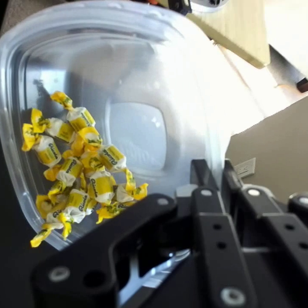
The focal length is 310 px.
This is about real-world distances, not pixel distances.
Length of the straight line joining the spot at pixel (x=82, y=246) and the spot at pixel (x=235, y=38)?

52.6 cm

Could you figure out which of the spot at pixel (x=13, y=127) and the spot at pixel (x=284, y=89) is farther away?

the spot at pixel (x=284, y=89)

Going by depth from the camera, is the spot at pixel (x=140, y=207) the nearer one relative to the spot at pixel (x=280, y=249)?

no

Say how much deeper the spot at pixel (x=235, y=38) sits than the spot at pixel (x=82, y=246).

44.5 cm

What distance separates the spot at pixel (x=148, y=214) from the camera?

11.3 cm

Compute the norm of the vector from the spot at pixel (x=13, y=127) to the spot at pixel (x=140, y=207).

14.5 cm

